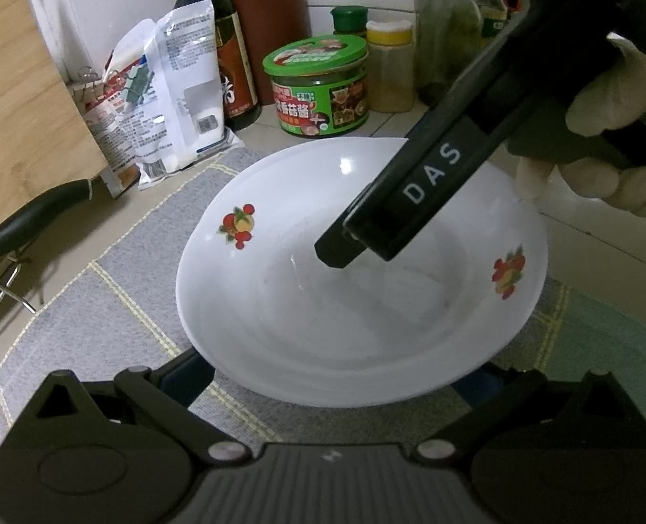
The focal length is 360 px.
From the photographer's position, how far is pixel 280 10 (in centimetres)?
32.3

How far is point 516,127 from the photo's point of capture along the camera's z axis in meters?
0.087

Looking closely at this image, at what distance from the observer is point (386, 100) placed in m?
0.345

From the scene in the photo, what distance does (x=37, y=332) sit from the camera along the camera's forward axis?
0.218m

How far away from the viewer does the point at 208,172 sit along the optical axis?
1.020ft

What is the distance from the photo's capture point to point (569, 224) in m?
0.232

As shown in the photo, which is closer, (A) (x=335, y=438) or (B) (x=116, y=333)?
(A) (x=335, y=438)

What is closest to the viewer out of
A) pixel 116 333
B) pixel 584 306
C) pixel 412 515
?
pixel 412 515

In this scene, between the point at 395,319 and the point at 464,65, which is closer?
the point at 395,319

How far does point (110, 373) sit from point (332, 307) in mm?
152

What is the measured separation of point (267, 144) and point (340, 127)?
7.4 cm

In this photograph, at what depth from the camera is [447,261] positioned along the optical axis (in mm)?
184

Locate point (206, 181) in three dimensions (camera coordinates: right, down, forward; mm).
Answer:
(-105, -72, 304)

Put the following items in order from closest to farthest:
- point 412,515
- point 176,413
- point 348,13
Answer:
point 412,515, point 176,413, point 348,13

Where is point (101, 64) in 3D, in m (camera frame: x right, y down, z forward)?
(-0.242, -0.214, 0.288)

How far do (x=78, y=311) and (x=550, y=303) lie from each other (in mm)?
337

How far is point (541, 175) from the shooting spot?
0.136 m

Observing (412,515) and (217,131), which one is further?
(217,131)

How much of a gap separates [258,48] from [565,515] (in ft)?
1.390

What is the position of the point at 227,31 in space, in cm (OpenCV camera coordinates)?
(-9.3, -22.1, 28.2)

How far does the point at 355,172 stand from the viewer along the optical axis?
22.3cm

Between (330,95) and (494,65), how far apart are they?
0.237 m

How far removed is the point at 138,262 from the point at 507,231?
252mm
